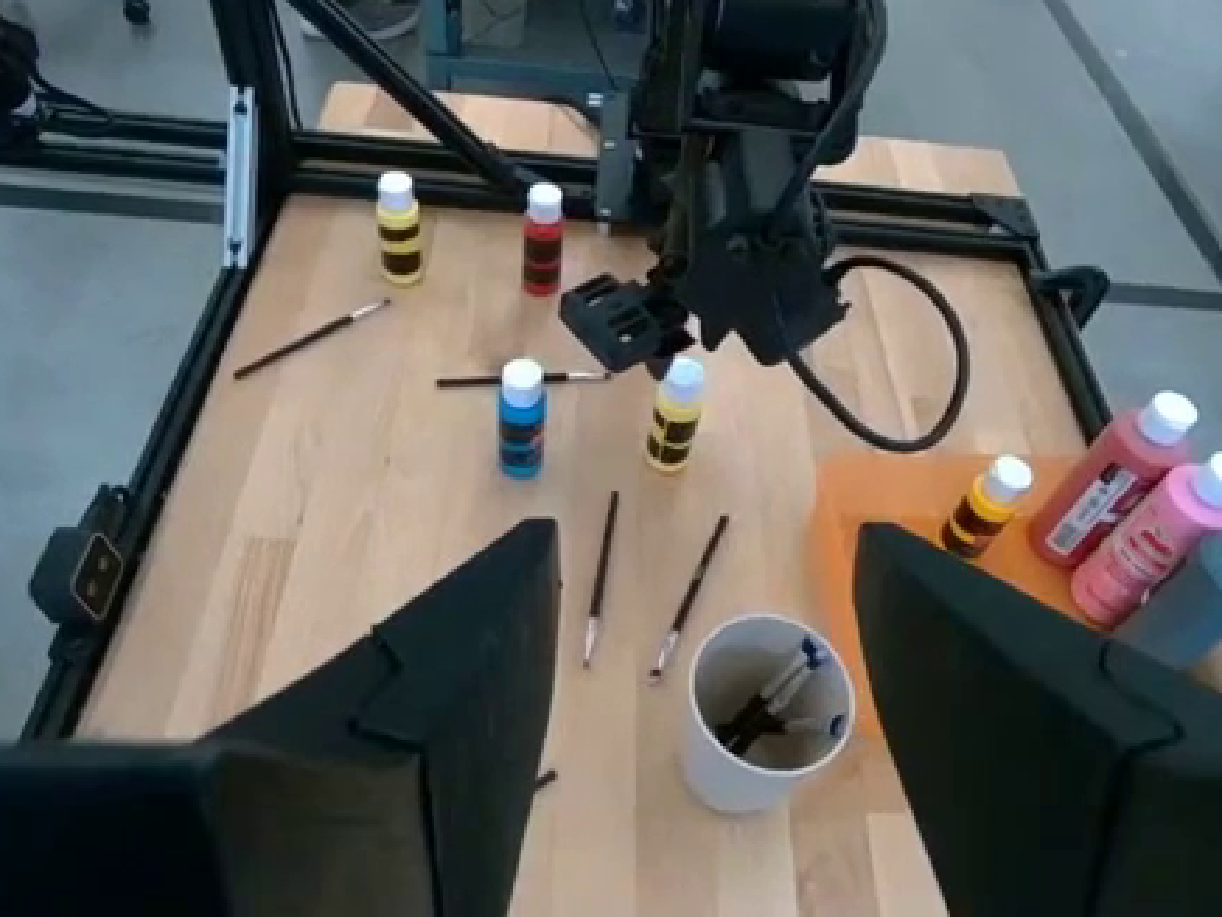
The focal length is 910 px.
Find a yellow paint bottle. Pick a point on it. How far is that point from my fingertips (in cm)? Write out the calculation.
Where the fingertips would meet: at (719, 560), depth ≈ 10.9 cm
Yellow paint bottle: at (396, 211), depth ≈ 73.4 cm
Ahead = object depth - fingertip depth = 73.4 - 10.9 = 62.5 cm
Right of the fingertips ≈ -20.0 cm
Down from the fingertips ≈ -17.4 cm
Total distance = sqrt(ahead^2 + right^2 + down^2) = sqrt(62.5^2 + (-20.0)^2 + (-17.4)^2) = 67.9 cm
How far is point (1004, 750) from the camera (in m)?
0.073
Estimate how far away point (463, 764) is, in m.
0.067
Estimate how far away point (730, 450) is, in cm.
72.0
